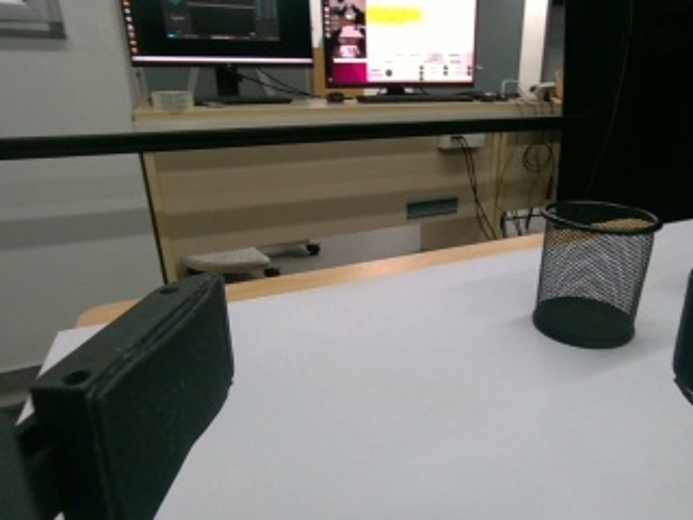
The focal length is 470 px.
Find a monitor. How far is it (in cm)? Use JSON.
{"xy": [399, 42], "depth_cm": 178.6}
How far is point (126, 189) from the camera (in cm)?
125.7
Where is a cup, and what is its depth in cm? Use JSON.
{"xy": [600, 232], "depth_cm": 33.4}
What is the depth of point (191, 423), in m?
0.076
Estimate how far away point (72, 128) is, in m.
1.166
